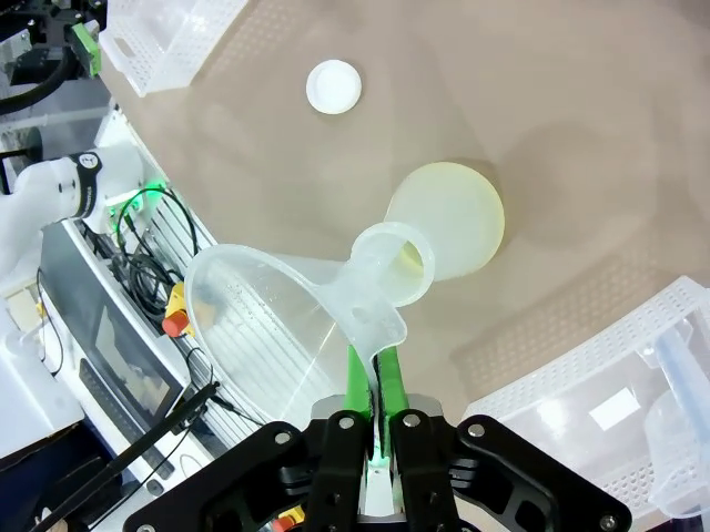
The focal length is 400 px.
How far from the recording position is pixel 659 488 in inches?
9.31

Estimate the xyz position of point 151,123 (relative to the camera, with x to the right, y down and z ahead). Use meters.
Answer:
(-0.280, -0.203, 0.470)

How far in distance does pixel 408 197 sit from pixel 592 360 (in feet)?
0.706

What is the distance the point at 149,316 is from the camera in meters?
0.798

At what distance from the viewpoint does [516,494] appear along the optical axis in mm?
83

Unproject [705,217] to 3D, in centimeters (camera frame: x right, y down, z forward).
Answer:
(31.2, -5.0, 26.2)

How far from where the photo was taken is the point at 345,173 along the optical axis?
38.9 centimetres

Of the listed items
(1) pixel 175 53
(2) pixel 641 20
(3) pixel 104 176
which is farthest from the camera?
(3) pixel 104 176

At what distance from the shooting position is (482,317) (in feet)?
1.246

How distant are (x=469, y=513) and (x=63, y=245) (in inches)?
40.34

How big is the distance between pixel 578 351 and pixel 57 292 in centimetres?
119.1

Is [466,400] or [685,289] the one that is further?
[466,400]

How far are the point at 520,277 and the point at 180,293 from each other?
560 millimetres

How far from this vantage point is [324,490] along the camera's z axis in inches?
3.09

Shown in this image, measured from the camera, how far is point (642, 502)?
30.2 centimetres

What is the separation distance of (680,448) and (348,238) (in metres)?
0.398

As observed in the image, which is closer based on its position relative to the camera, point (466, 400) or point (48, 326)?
point (466, 400)

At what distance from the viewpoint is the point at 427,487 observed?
0.077 metres

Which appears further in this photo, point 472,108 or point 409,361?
point 409,361

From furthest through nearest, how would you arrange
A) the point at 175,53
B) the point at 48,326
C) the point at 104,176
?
the point at 48,326 → the point at 104,176 → the point at 175,53

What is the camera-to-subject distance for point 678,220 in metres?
0.275

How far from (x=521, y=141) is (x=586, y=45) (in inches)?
4.23

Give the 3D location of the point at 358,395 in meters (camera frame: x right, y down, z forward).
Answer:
(0.000, 0.036, 0.116)
